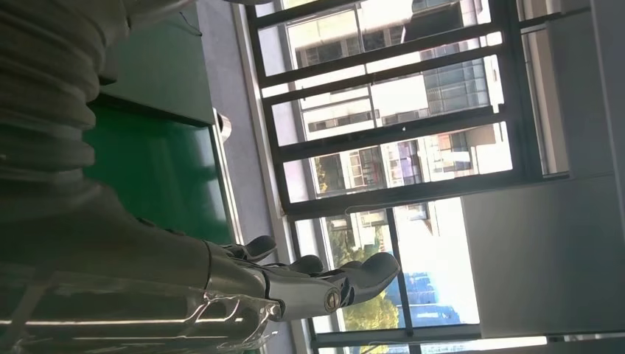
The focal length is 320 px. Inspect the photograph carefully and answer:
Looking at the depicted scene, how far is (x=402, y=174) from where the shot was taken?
112.29 inches

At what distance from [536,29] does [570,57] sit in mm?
342

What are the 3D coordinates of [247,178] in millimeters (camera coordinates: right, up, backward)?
(-555, 18, -2750)

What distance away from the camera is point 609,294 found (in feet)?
7.507

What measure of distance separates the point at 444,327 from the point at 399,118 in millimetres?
1901

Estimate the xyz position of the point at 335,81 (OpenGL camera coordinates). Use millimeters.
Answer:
(232, 949, -3026)

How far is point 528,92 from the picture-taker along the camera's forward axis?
253.3 centimetres

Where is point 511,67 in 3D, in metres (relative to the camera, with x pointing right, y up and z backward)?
(1.633, 0.928, -2.570)

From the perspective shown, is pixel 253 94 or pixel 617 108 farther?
pixel 253 94

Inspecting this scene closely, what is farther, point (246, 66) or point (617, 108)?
point (246, 66)

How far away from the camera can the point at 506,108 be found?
2584 millimetres

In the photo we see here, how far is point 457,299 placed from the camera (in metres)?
2.754

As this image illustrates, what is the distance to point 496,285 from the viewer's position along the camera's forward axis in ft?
8.318

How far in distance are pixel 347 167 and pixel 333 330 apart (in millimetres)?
1592

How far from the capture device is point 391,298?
2.925 metres

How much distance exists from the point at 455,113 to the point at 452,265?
1316 millimetres

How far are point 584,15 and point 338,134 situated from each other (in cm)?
203.8

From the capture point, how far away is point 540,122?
2503 millimetres

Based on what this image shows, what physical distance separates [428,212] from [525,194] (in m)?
0.747

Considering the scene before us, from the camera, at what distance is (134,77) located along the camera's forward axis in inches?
19.11
